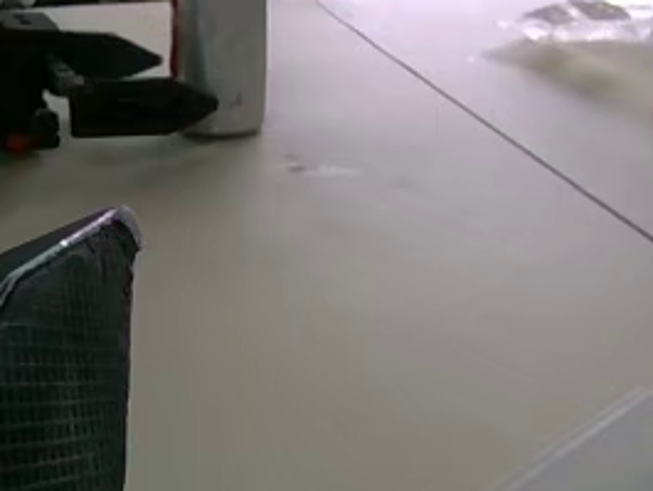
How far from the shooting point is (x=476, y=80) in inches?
23.77

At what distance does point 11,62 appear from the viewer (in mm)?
445

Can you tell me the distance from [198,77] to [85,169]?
75 mm

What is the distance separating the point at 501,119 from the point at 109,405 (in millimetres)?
477

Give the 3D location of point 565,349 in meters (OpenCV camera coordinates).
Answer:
(0.082, 0.035, 0.334)

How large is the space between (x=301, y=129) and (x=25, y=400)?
0.442 metres

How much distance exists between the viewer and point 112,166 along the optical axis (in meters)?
0.455

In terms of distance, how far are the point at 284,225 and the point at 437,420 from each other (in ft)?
0.456

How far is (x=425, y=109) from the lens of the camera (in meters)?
0.555

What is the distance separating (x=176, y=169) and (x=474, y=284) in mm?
158

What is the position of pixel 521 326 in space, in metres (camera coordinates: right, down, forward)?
(0.070, 0.028, 0.346)

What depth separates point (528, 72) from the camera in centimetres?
62.2

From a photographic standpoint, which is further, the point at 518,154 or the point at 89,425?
the point at 518,154

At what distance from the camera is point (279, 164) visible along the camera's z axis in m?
0.467

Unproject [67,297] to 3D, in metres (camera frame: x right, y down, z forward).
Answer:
(-0.023, 0.004, 0.088)

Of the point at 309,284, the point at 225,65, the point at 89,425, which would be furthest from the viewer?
the point at 225,65

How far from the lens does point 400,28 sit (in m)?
0.699

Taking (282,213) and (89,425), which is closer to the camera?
(89,425)

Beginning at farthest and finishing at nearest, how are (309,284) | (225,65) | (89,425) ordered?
(225,65) → (309,284) → (89,425)

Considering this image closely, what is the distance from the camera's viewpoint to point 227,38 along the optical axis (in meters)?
0.479

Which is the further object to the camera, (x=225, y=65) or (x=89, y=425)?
(x=225, y=65)

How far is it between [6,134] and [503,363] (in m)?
0.264

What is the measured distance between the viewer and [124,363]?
98 mm
